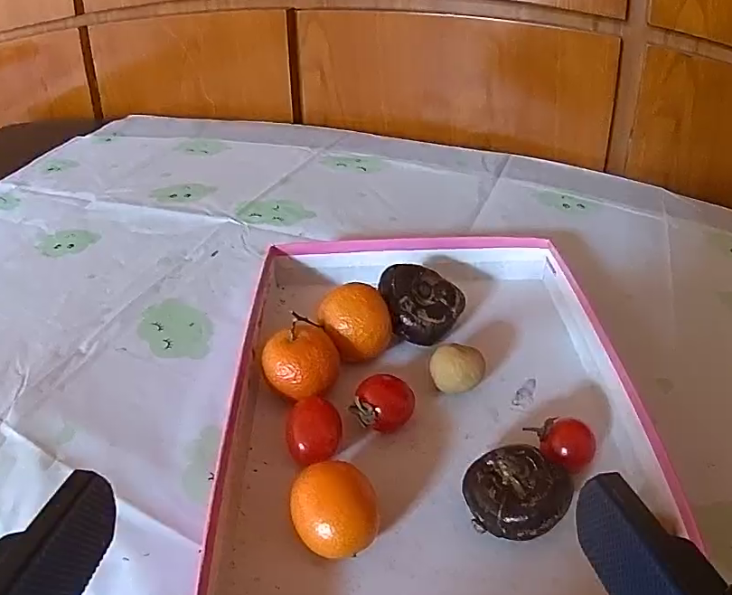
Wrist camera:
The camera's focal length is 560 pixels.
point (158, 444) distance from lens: 25.9 centimeters.
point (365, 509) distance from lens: 19.9 centimeters.
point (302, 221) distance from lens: 44.4 centimeters.
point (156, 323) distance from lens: 34.3 centimeters.
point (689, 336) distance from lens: 32.9 centimeters.
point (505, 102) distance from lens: 56.5 centimeters.
